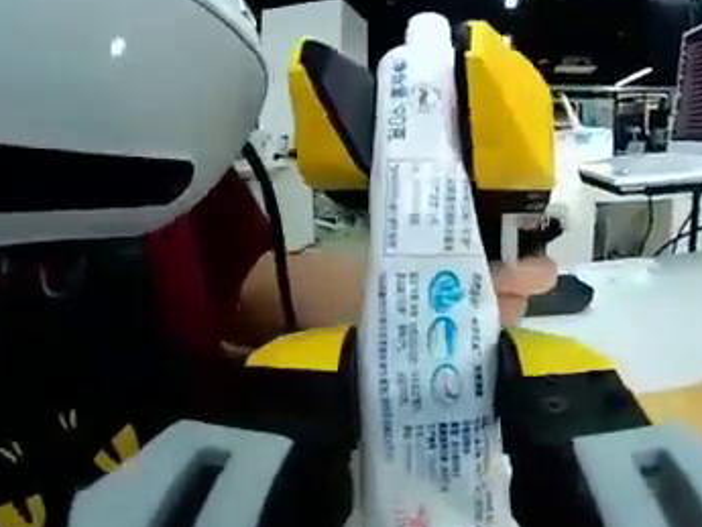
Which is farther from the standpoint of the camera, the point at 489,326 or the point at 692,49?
the point at 692,49

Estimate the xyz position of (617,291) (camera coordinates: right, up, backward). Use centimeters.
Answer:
(26.4, -4.3, -37.7)

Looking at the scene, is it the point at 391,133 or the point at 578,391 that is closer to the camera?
the point at 578,391

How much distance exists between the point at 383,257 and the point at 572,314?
1.017ft

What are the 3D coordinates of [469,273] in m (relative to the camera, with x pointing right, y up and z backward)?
(0.028, -0.003, -0.101)

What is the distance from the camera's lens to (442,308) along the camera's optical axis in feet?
0.330

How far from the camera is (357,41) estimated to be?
402.6cm

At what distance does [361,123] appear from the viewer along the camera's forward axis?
0.355 feet

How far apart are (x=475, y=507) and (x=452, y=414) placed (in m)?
0.027

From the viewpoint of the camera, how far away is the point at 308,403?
8.6 cm

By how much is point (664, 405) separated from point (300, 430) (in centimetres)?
17.3

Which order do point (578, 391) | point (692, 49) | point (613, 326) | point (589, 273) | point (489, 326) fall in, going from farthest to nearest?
point (692, 49), point (589, 273), point (613, 326), point (489, 326), point (578, 391)

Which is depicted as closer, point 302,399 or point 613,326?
point 302,399

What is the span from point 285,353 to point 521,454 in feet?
0.186

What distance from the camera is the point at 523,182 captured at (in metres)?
0.099

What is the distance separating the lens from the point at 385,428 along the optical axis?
97 mm

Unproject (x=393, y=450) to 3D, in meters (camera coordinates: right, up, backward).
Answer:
(0.008, -0.045, -0.096)

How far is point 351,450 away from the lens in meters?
0.089

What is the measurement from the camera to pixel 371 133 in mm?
110

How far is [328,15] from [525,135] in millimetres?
4387

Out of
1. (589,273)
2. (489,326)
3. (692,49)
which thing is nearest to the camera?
(489,326)

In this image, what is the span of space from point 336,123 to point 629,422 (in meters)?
0.096

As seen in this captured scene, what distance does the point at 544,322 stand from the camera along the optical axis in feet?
1.115
